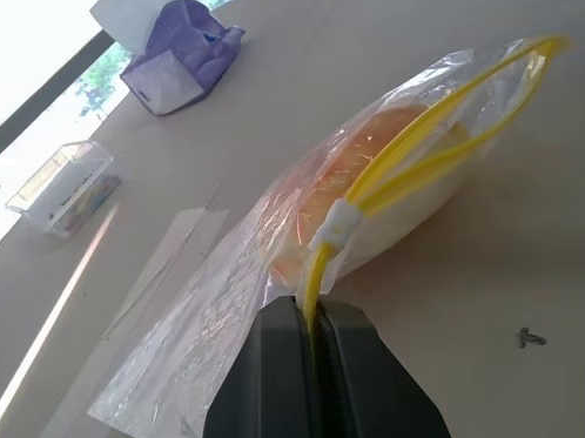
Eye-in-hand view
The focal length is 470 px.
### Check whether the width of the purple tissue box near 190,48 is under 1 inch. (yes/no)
no

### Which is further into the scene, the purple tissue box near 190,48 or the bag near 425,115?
the purple tissue box

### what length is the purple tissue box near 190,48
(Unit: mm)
123 millimeters

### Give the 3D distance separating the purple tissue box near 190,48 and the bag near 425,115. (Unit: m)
0.42 meters

